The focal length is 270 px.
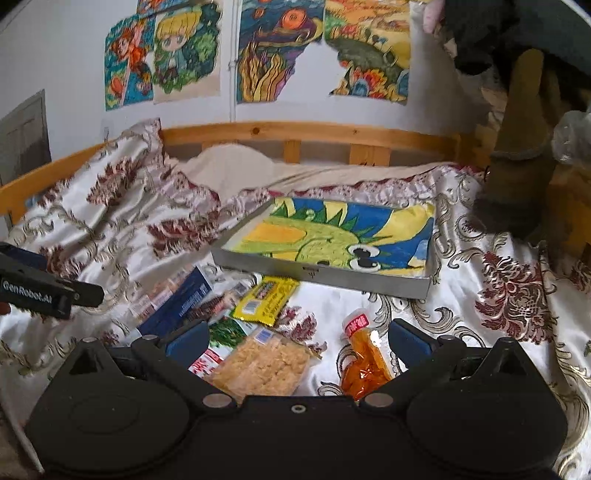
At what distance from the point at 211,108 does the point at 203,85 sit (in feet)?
0.284

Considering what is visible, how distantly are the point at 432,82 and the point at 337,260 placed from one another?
66.4 centimetres

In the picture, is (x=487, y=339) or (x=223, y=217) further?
(x=223, y=217)

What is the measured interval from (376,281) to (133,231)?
1.434 feet

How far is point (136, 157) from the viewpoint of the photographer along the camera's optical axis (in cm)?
57.9

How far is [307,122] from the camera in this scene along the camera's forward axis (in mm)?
720

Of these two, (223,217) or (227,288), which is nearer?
(227,288)

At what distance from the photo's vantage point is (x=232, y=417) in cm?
5.1

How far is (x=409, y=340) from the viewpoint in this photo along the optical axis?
0.343 ft

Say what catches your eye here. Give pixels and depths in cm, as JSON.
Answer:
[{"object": "orange snack pouch", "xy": [363, 363], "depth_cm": 25.7}, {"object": "green-and-white packet", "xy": [218, 343], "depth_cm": 28.8}, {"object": "shallow dinosaur-lined box", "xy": [370, 282], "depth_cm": 35.9}, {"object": "yellow packet", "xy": [265, 300], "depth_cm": 34.9}]

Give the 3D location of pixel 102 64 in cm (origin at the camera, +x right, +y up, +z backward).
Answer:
(-76.6, 74.2, -66.4)

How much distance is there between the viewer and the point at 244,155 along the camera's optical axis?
0.714 m

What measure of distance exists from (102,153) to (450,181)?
0.828 m

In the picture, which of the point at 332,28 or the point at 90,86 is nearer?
the point at 332,28

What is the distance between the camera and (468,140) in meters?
0.647

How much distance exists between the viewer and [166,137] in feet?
2.506

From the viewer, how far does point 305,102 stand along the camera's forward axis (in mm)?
737

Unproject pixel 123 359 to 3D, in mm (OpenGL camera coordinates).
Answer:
(-58, -34, -72)
